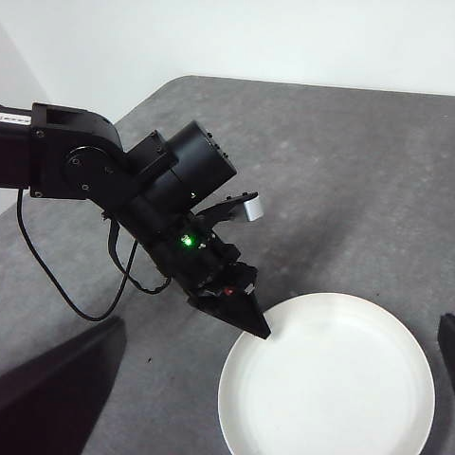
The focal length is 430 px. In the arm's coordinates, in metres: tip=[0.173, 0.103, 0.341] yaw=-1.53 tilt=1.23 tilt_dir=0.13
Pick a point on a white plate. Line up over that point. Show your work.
White plate: pixel (337, 383)
Where the gripper would land: below the image
Offset right in the image ≈ -0.019 m
Offset up in the image ≈ 0.150 m
Image right, in the arm's axes = (cos(yaw), sin(yaw)) = (cos(-1.53), sin(-1.53)) = (0.041, -0.999)
Image up, in the arm's axes = (-sin(yaw), cos(yaw)) = (0.999, 0.041)
Move = offset right × image right + offset up × image up = -0.019 × (0.041, -0.999) + 0.150 × (0.999, 0.041) = (0.149, 0.025) m
New position = tip + move = (0.173, 0.103) + (0.149, 0.025) = (0.322, 0.128) m
Length of the move = √(0.149² + 0.025²) = 0.151 m
Lined up before the move (within 0.02 m)? 0.151 ≥ 0.02, so no
